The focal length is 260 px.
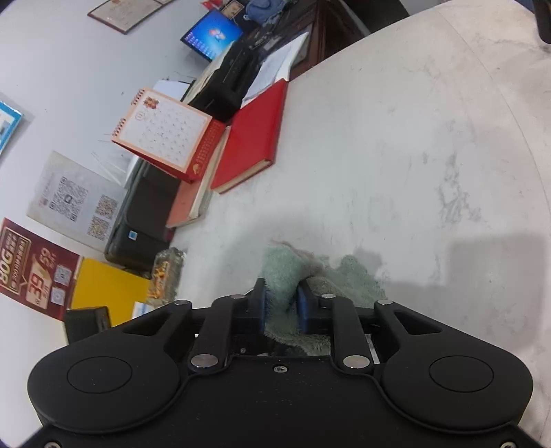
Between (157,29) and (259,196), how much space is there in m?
1.333

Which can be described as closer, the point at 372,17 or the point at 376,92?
the point at 376,92

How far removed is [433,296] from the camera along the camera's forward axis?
171 millimetres

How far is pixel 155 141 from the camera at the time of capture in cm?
51.8

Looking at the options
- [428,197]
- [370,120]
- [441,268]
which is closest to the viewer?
[441,268]

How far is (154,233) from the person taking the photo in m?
0.634

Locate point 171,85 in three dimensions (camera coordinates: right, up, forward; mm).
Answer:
(-483, 632, 947)

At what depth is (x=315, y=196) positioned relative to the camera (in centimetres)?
31.9

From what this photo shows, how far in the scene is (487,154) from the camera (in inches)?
6.58

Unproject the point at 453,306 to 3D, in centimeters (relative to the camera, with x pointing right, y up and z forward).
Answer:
(13.0, -5.9, 15.6)

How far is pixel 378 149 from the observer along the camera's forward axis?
0.878 ft

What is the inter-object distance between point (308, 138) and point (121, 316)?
0.624m

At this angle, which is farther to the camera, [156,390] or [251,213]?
[251,213]

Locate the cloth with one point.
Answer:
[344,275]

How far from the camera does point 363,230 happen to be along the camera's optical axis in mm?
247

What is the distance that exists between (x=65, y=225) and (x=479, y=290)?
85.8 cm

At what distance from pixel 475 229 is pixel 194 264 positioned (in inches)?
19.04

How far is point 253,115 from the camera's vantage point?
1.717 ft
